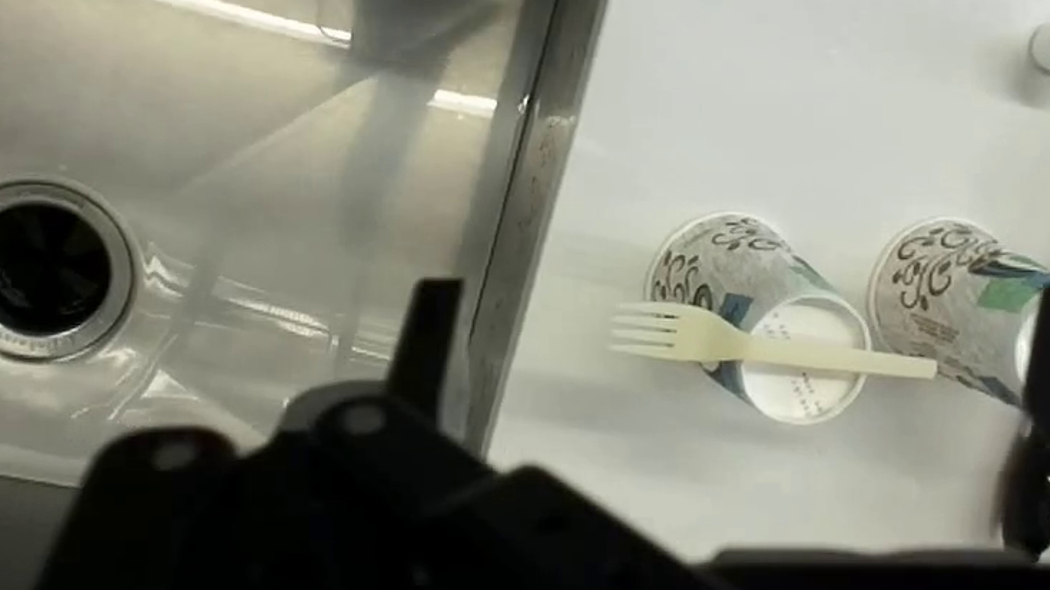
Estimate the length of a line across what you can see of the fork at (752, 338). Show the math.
True span ≈ 12.7 cm
Endpoints: (613, 325), (895, 353)
Span in the image = √((895 - 613)² + (353 - 325)²) = 283 px
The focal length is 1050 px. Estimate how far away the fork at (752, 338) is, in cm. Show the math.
Depth = focal length · true span / span in the image = 1050 · 12.7 / 283 = 47.1 cm
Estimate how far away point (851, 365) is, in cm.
45.7
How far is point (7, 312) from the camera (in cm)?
61.3
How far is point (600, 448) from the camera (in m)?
0.573
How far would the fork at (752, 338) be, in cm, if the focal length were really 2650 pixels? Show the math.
Depth = focal length · true span / span in the image = 2650 · 12.7 / 283 = 118.9 cm
